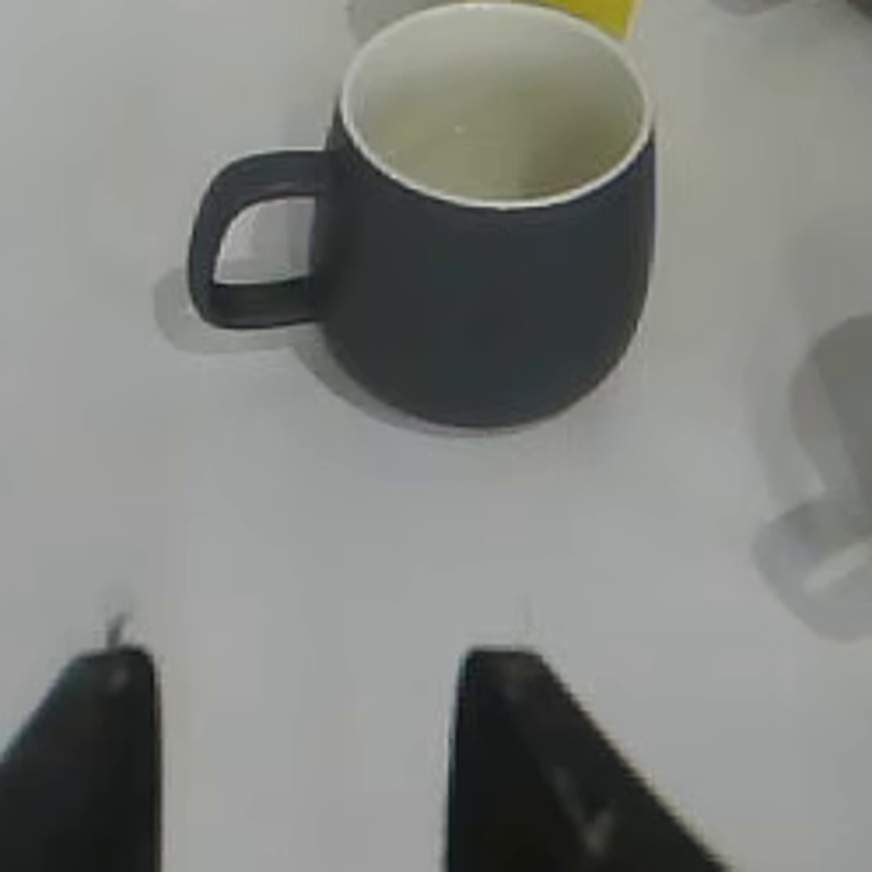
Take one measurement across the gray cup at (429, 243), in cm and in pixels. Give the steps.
True size ≈ 10.6 cm
Opposite edges: (360, 387), (542, 8)
Size in the image = √((542 - 360)² + (387 - 8)²) = 420 px
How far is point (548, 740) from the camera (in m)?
0.102
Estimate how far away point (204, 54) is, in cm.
55.8
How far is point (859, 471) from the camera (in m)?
0.437
